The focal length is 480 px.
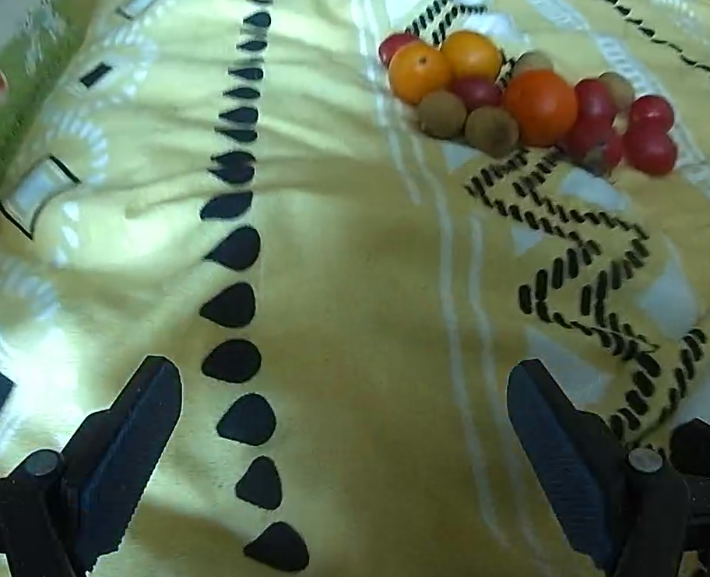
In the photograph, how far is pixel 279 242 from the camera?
14.5cm

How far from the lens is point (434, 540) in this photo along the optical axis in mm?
113

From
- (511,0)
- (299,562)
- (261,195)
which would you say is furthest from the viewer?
(511,0)

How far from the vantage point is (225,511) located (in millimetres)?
114

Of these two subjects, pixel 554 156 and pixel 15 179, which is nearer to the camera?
pixel 15 179

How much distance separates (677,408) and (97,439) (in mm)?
166

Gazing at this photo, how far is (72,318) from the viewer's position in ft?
0.45

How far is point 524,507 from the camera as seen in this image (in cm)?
11.8

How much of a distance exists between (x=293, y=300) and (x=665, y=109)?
0.23 meters

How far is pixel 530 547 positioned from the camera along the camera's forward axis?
0.11 m

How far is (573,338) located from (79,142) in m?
0.22

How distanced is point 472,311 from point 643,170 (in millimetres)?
146

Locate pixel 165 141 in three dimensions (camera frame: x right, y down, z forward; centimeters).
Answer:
(-8.0, -6.0, 18.3)

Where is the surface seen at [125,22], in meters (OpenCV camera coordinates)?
(-0.158, -0.177, 0.262)

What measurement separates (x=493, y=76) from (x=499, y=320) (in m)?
0.16

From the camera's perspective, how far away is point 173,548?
4.20 inches

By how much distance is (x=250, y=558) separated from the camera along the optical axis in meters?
0.11

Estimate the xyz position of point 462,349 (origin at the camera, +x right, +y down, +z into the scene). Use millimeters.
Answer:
(32, 19, 143)

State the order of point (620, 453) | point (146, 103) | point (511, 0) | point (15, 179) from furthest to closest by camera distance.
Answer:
point (511, 0) > point (146, 103) > point (15, 179) > point (620, 453)

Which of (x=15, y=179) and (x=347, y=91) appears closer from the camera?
(x=15, y=179)

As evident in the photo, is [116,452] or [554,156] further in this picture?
[554,156]

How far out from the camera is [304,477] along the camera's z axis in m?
0.12

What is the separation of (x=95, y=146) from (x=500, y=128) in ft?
0.61
